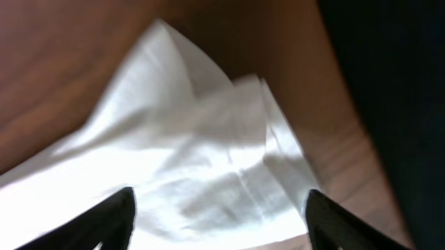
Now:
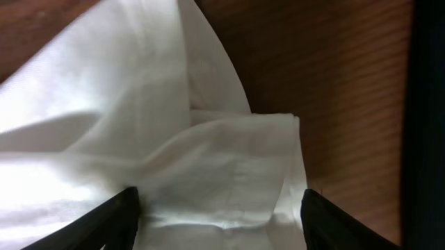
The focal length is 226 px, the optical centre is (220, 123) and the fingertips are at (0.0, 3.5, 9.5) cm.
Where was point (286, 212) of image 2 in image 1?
[276, 148]
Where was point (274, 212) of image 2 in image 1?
[266, 149]
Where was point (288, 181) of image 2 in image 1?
[269, 121]
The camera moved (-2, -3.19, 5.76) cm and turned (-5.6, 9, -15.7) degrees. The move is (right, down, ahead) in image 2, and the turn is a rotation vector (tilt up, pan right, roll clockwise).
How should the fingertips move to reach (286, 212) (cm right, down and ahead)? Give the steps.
Same point in image 1: (276, 148)
Lens distortion: small
With the camera's turn undone = (276, 148) rotated by (5.6, -9, 15.7) degrees = (234, 135)
Parallax in y = 135 - 212 = -77 px
Pixels from centre = 135 - 123 = 12 px
Depth = (focal length · move down - pixels from centre · move ahead) / parallax = (226 · (-3.19) - 12 · 5.76) / (-77) = (-720.94 - 69.12) / (-77) = -790.06 / (-77) = 10.3 cm
Right of the camera = (x - centre x) · depth / focal length = (286 - 220) · 10.3 / 226 = 3.0 cm
Down from the camera = (y - centre y) · depth / focal length = (212 - 123) · 10.3 / 226 = 4.1 cm
Offset = (right, down, depth) - fingertips = (3.0, 4.1, 10.3) - (0.0, 3.5, 9.5) = (3.0, 0.6, 0.8) cm
Between the fingers? maybe
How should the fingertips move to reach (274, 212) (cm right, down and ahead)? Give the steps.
Same point in image 1: (266, 149)
Lens distortion: small
With the camera's turn undone = (266, 149) rotated by (5.6, -9, 15.7) degrees = (225, 133)
Parallax in y = 133 - 212 = -79 px
Pixels from centre = 133 - 123 = 10 px
Depth = (focal length · move down - pixels from centre · move ahead) / parallax = (226 · (-3.19) - 10 · 5.76) / (-79) = (-720.94 - 57.6) / (-79) = -778.54 / (-79) = 9.9 cm
Right of the camera = (x - centre x) · depth / focal length = (274 - 220) · 9.9 / 226 = 2.4 cm
Down from the camera = (y - centre y) · depth / focal length = (212 - 123) · 9.9 / 226 = 3.9 cm
Offset = (right, down, depth) - fingertips = (2.4, 3.9, 9.9) - (0.0, 3.5, 9.5) = (2.4, 0.4, 0.4) cm
Between the fingers? maybe
